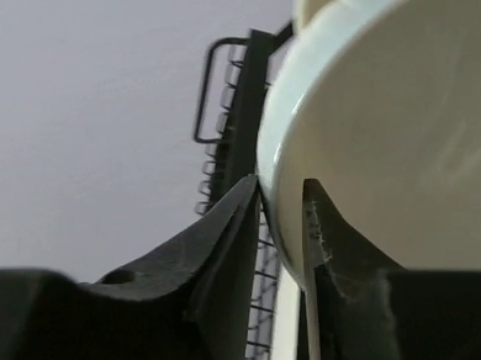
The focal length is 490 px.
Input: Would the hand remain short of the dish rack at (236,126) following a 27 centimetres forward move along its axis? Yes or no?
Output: no
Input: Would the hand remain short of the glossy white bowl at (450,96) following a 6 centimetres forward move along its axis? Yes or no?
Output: no
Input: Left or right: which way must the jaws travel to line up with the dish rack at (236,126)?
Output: left
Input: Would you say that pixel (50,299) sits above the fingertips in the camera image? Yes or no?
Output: no
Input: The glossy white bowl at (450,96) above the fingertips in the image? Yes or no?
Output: yes
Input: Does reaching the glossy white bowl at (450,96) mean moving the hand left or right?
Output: right
